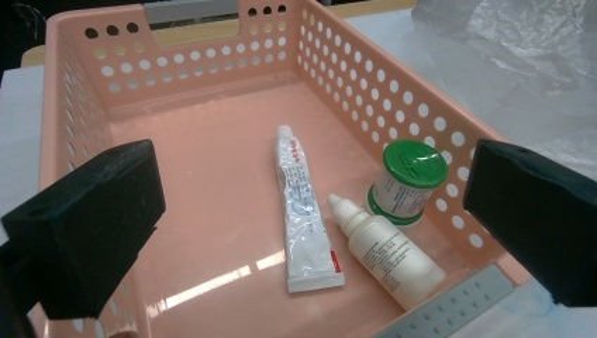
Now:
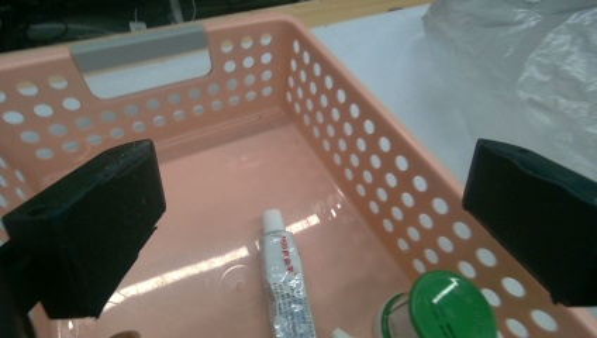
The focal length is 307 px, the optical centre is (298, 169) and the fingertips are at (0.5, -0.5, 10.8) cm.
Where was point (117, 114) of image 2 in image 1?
[169, 61]
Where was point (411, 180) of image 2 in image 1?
[401, 97]
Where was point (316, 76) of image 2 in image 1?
[319, 32]
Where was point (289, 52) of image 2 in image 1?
[299, 20]
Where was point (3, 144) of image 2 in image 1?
[89, 74]
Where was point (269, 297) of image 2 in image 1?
[280, 179]
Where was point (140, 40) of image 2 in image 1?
[191, 1]
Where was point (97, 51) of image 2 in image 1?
[161, 6]
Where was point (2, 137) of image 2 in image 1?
[89, 68]
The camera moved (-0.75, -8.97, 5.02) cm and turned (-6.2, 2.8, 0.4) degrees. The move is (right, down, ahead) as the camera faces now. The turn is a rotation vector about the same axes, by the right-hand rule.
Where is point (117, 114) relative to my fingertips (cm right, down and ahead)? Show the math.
Match in image 1: (169, 61)
Lens distortion: small
Without the rotation = (169, 61) rotated by (6.2, -2.8, -0.4) degrees = (144, 20)
Disparity in y = 20 - 114 = -94 px
Pixels from centre = 20 - 169 = -149 px
Depth = (focal length * move down - pixels from centre * move ahead) / disparity = (307 * (-8.97) - (-149) * 5.02) / (-94) = (-2753.79 - (-747.98)) / (-94) = -2005.81 / (-94) = 21.3 cm
Right of the camera = (x - centre x) * depth / focal length = (117 - 298) * 21.3 / 307 = -12.6 cm
Down from the camera = (y - centre y) * depth / focal length = (114 - 169) * 21.3 / 307 = -3.8 cm
Offset = (right, down, depth) - fingertips = (-12.6, -3.8, 21.3) - (0.5, -0.5, 10.8) = (-13.1, -3.3, 10.5) cm
Would the fingertips close on that exact spot? no
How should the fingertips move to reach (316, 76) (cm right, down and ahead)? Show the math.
Match in image 1: (319, 32)
Lens distortion: small
Without the rotation = (319, 32) rotated by (6.2, -2.8, -0.4) degrees = (304, -10)
Disparity in y = -10 - 76 = -86 px
Pixels from centre = -10 - 169 = -179 px
Depth = (focal length * move down - pixels from centre * move ahead) / disparity = (307 * (-8.97) - (-179) * 5.02) / (-86) = (-2753.79 - (-898.58)) / (-86) = -1855.21 / (-86) = 21.6 cm
Right of the camera = (x - centre x) * depth / focal length = (316 - 298) * 21.6 / 307 = 1.3 cm
Down from the camera = (y - centre y) * depth / focal length = (76 - 169) * 21.6 / 307 = -6.5 cm
Offset = (right, down, depth) - fingertips = (1.3, -6.5, 21.6) - (0.5, -0.5, 10.8) = (0.8, -6.0, 10.8) cm
Would the fingertips close on that exact spot? no
